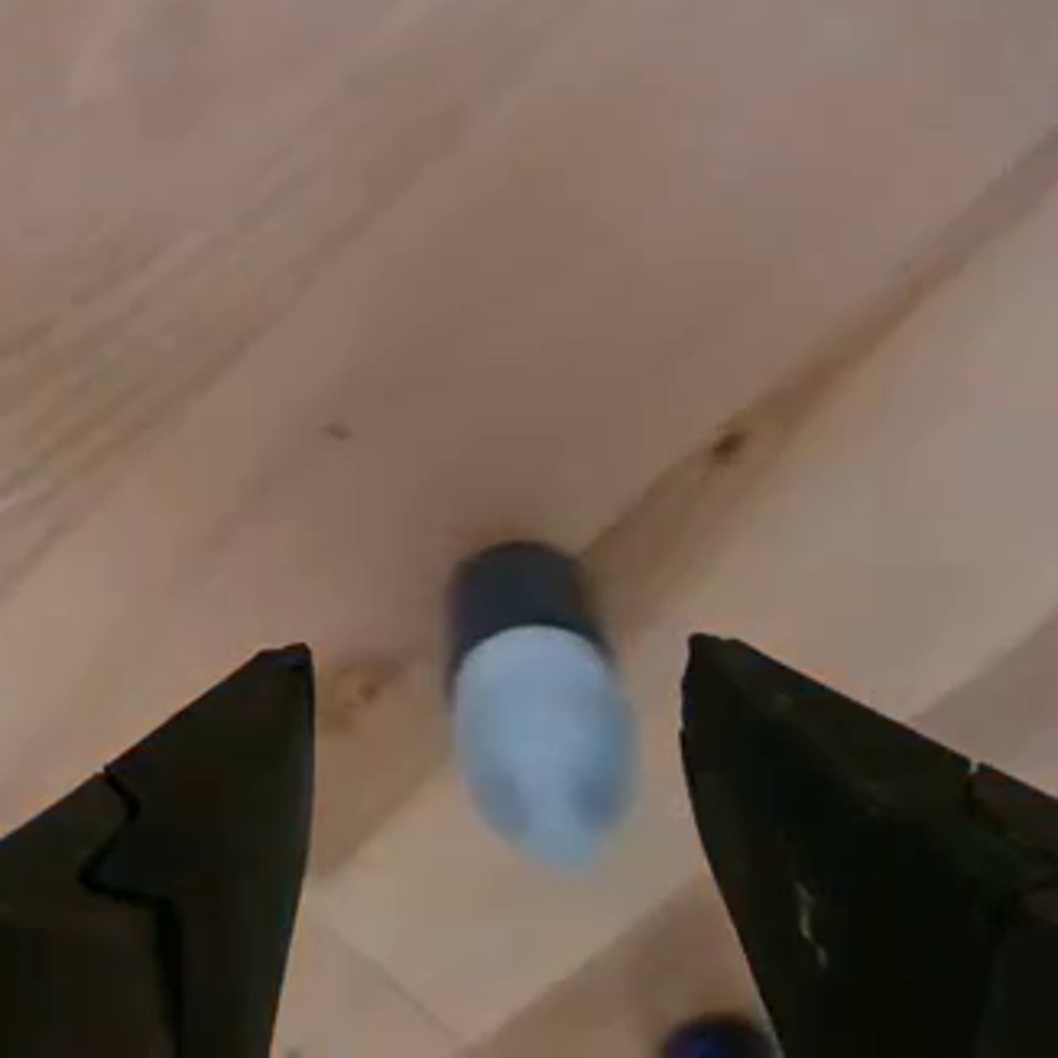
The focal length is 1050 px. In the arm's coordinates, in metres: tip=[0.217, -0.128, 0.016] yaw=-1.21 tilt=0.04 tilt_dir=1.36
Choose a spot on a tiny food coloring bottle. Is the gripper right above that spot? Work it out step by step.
Tiny food coloring bottle: pixel (537, 718)
Going straight down, the gripper lands at: (481, 594)
Error right in the image ≈ 0.006 m
Error up in the image ≈ -0.008 m
Image right, in the arm's axes = (cos(yaw), sin(yaw)) = (cos(-1.21), sin(-1.21)) = (0.353, -0.936)
Image up, in the arm's axes = (-sin(yaw), cos(yaw)) = (0.936, 0.353)
Move = error right × image right + error up × image up = 0.006 × (0.353, -0.936) + (-0.008) × (0.936, 0.353) = (-0.005, -0.008) m
Goal = tip + move = (0.217, -0.128) + (-0.005, -0.008) = (0.212, -0.136) m
Distance to move = √((-0.005)² + (-0.008)²) = 0.009 m
Lined up (within 0.02 m)? 0.009 < 0.02, so yes
